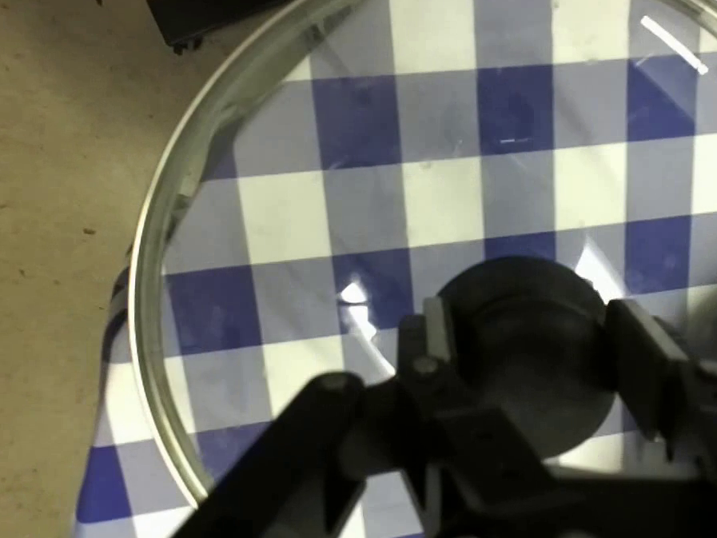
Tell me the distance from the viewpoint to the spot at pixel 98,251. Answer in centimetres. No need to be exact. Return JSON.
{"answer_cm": 102}
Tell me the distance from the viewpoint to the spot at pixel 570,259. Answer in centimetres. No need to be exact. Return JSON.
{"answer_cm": 32}
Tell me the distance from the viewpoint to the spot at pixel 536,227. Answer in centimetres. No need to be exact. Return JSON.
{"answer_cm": 31}
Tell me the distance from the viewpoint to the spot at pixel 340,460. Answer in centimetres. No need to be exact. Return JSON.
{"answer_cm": 11}
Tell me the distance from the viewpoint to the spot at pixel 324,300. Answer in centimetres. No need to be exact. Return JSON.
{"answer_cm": 31}
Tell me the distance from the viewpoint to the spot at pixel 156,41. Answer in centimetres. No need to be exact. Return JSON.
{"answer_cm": 95}
